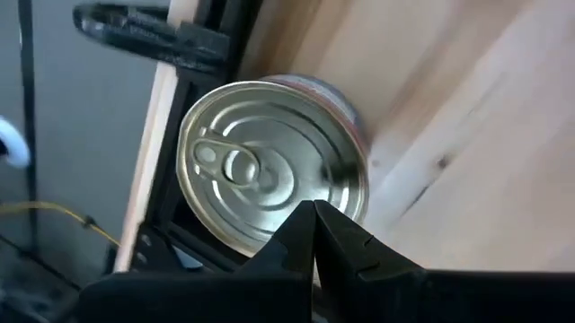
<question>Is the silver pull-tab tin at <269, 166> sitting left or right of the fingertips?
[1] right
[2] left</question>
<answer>2</answer>
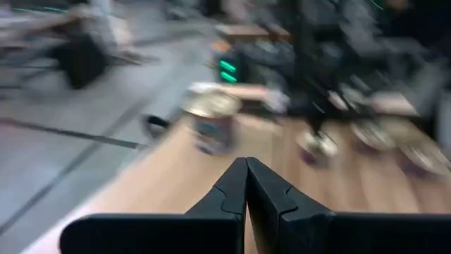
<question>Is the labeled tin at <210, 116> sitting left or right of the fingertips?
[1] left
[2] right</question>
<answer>1</answer>
